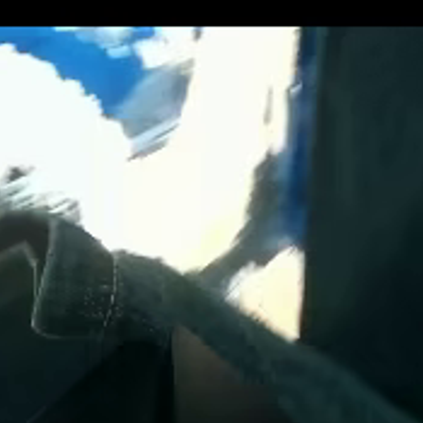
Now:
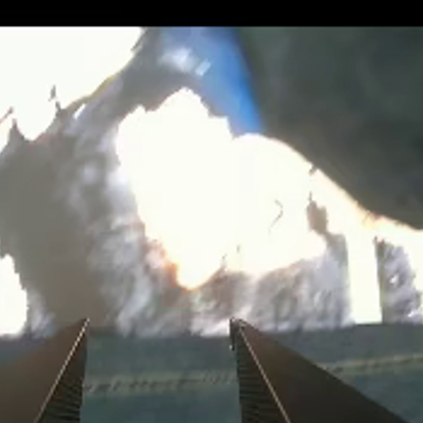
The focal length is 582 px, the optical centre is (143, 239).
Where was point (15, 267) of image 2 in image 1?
out of view
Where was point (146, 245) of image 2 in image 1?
out of view
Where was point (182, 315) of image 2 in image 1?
out of view
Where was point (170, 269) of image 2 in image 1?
out of view
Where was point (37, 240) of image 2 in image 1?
out of view
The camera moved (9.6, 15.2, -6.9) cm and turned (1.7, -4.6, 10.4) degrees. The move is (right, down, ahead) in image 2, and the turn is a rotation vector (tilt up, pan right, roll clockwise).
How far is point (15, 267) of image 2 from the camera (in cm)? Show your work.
Match in image 1: out of view, so can't triangulate
Estimated depth: about 35.7 cm
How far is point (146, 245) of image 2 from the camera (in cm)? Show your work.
Match in image 1: out of view, so can't triangulate
Estimated depth: about 39.4 cm
